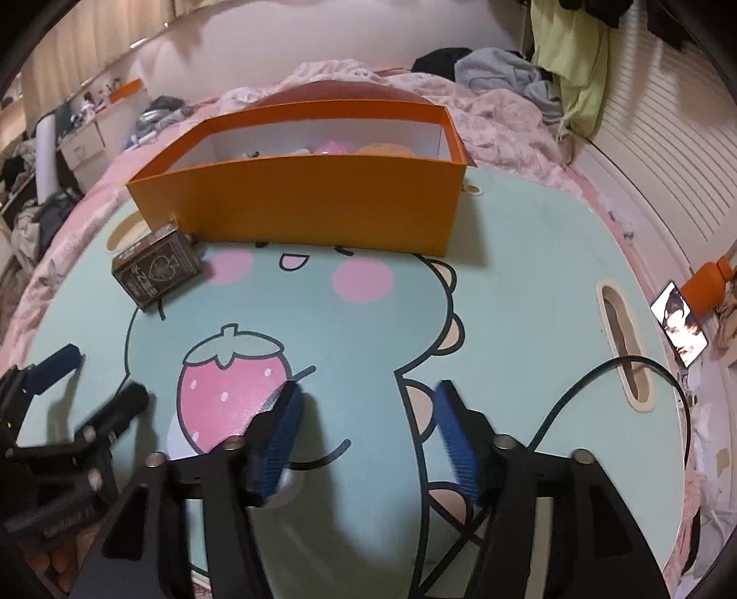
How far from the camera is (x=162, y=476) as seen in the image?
5.3cm

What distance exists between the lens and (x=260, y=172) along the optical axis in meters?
0.133

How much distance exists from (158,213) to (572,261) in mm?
325

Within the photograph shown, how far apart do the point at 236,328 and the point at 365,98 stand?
0.274 metres

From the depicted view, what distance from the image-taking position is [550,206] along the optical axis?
22.1cm

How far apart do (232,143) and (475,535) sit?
35.9 cm

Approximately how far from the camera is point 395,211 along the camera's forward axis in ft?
0.490

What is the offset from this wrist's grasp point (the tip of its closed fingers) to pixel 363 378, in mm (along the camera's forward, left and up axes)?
(2, 4, 6)

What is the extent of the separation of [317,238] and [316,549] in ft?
0.563

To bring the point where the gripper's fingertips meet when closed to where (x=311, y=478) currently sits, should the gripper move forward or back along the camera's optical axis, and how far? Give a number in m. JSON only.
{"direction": "back", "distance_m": 0.025}

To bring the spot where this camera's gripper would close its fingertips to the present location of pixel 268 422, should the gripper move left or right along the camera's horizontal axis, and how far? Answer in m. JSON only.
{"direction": "left", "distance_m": 0.035}

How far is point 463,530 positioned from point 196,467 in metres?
0.105

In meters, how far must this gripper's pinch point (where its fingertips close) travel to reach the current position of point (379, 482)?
0.043

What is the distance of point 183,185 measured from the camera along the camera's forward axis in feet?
0.467

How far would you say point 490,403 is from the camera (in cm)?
12.3

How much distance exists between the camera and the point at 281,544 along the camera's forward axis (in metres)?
0.086

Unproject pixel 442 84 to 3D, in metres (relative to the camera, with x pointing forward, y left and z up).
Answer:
(0.714, -0.255, 0.790)

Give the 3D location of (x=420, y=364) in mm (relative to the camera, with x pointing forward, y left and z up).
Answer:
(135, -26, -25)

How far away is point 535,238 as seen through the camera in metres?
0.191

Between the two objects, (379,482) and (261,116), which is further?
(261,116)

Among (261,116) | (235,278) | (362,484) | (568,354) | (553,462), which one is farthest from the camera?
(261,116)

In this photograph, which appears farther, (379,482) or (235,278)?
(235,278)

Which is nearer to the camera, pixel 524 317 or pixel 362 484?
pixel 362 484

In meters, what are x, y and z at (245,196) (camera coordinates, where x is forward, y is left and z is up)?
(0.150, 0.074, 0.071)

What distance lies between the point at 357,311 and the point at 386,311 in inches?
0.62

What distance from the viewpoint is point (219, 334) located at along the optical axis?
14.4 cm

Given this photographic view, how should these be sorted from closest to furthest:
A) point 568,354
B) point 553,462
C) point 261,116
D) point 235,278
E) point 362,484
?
point 553,462 < point 362,484 < point 568,354 < point 235,278 < point 261,116
